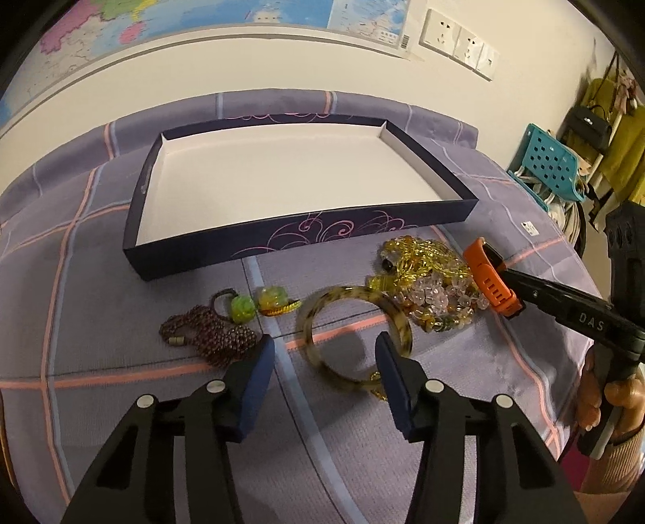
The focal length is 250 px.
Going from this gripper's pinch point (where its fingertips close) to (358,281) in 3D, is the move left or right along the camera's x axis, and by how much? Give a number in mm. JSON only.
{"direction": "right", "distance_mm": 24}

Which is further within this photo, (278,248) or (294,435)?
(278,248)

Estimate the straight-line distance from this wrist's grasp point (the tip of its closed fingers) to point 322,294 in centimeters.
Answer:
3.2

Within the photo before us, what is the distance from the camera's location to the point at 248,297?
0.436 feet

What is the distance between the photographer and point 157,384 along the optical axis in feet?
0.33

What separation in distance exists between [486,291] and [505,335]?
2.04 inches

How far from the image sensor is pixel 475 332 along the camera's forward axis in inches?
6.00

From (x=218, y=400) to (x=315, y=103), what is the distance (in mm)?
394

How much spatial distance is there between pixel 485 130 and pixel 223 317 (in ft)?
2.47

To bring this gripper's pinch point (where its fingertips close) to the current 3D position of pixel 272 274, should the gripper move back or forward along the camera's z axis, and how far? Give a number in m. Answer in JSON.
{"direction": "forward", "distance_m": 0.024}

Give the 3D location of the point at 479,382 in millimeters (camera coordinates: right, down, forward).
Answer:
(104, 69, 130)

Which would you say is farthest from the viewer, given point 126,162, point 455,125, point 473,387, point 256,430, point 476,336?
point 455,125

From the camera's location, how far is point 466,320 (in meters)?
0.15

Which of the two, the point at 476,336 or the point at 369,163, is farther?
the point at 369,163

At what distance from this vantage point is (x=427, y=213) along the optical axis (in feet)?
0.63

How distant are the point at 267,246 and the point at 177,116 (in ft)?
0.90

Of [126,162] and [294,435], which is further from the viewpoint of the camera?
[126,162]

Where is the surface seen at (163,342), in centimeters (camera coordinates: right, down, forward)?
(-9.0, 3.6, 11.4)

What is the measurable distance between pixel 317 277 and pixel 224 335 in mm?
68

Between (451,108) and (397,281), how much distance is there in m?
0.52

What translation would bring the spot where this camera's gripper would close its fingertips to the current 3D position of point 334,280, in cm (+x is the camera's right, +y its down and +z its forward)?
(0.8, -3.4, 2.9)

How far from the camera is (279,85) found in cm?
28.6

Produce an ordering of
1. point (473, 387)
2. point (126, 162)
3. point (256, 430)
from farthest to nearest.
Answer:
point (126, 162) > point (473, 387) > point (256, 430)

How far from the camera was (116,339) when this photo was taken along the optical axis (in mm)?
106

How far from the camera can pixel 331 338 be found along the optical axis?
13.6cm

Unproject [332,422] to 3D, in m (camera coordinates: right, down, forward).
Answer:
(0.005, 0.072, 0.109)

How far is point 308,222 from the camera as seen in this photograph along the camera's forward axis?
15.1 centimetres
